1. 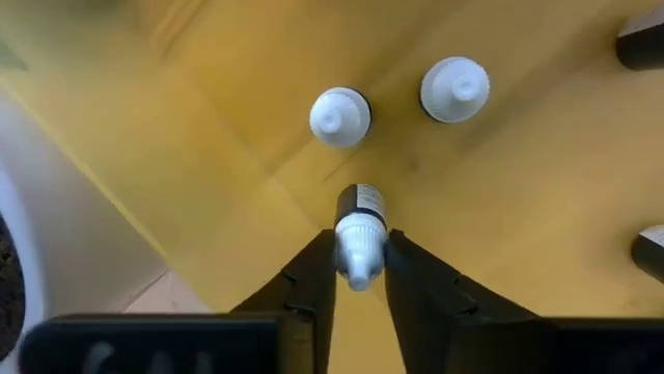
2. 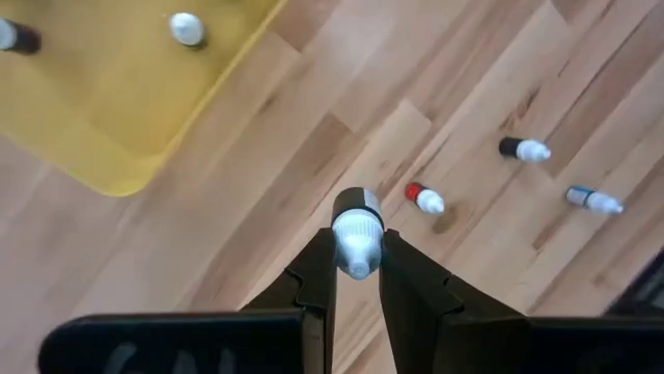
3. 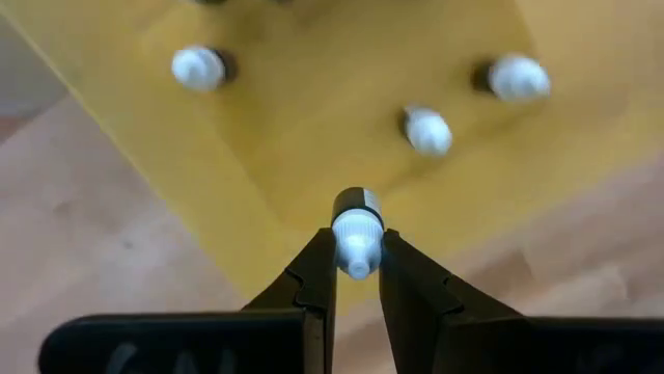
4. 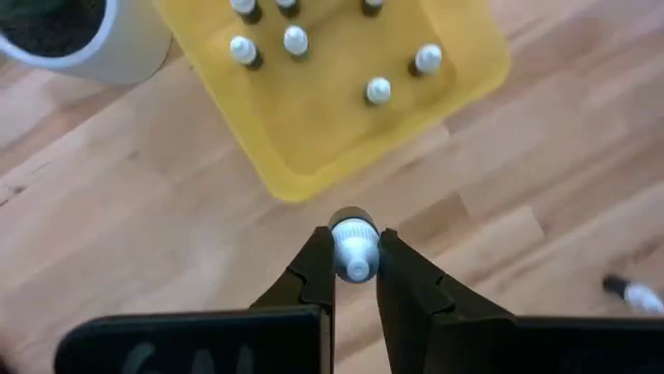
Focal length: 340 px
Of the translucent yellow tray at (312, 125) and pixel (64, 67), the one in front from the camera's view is pixel (64, 67).
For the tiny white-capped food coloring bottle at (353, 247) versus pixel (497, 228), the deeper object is pixel (497, 228).
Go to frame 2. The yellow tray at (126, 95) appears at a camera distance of 0.238 m.
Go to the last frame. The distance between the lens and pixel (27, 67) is 0.280 m.
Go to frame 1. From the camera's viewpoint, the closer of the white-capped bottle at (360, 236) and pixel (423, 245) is the white-capped bottle at (360, 236).
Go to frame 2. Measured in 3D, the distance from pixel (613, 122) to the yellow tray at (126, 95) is 0.439 m.
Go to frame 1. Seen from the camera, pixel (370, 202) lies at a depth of 0.118 m.
